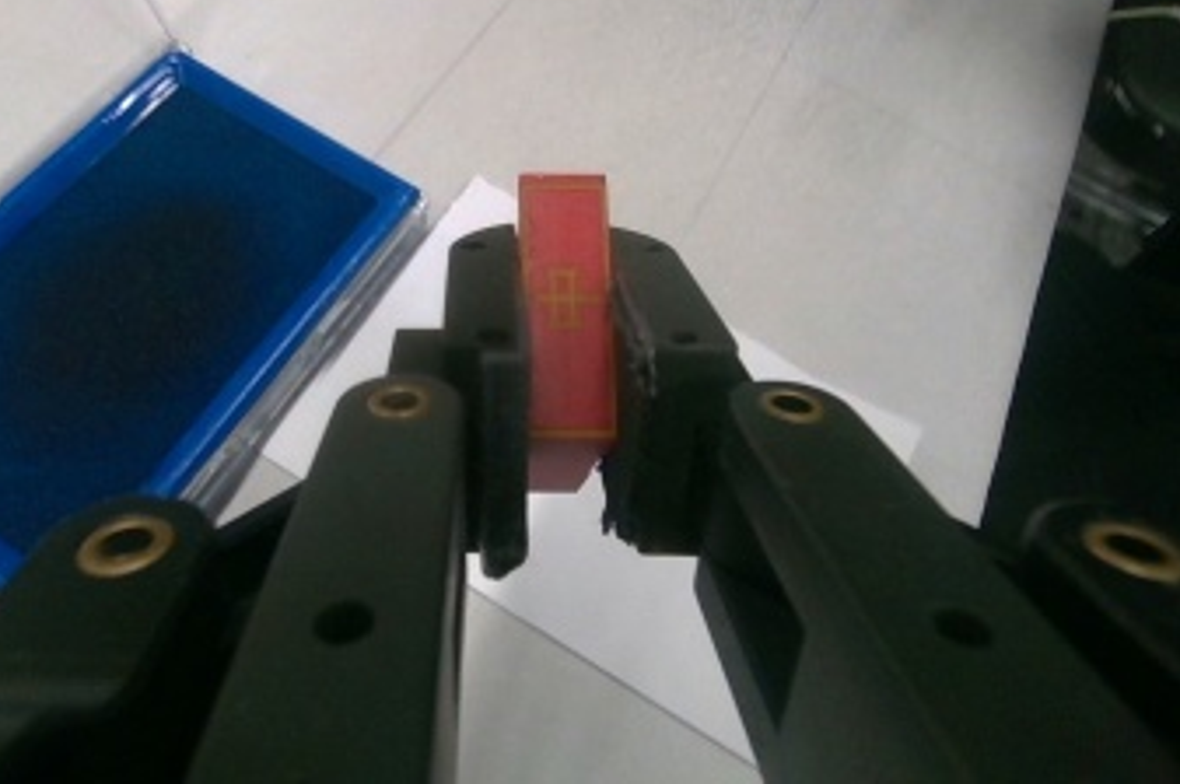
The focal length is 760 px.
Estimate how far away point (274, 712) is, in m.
0.047
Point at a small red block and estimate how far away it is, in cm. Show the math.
Location: (565, 320)
Endpoints: (561, 175), (574, 486)
Span in the image = √((574 − 561)² + (486 − 175)²) = 311 px
Physical span ≈ 4.4 cm
Depth = focal length × physical span / span in the image = 760 × 4.4 / 311 = 10.8 cm
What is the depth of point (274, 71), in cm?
23.4
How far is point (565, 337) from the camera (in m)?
0.100
